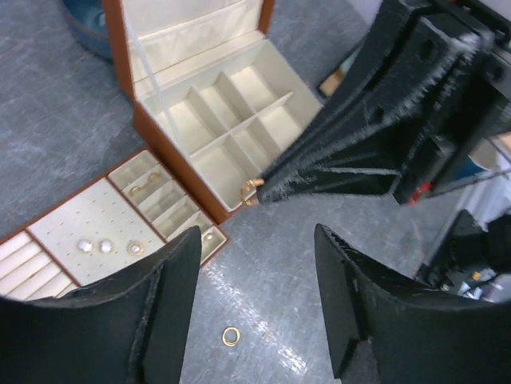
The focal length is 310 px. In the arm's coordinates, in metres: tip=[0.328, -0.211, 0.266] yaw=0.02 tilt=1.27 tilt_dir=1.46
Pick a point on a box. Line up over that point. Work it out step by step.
Box: at (220, 103)
Where the gripper would land: (178, 280)
Gap right in the image ≈ 0.037 m
Gap up in the image ≈ 0.253 m
Image right, in the arm's axes = (cos(yaw), sin(yaw)) = (cos(0.02), sin(0.02)) = (1.000, 0.020)
Image up, in the arm's axes = (-sin(yaw), cos(yaw)) = (-0.020, 1.000)
Move = gap right × image right + gap up × image up = 0.037 × (1.000, 0.020) + 0.253 × (-0.020, 1.000) = (0.032, 0.254) m
Goal = tip + move = (0.328, -0.211) + (0.032, 0.254) = (0.360, 0.043) m
Length of the move = √(0.032² + 0.254²) = 0.256 m
Lined up before the move (within 0.02 m)? 0.256 ≥ 0.02, so no
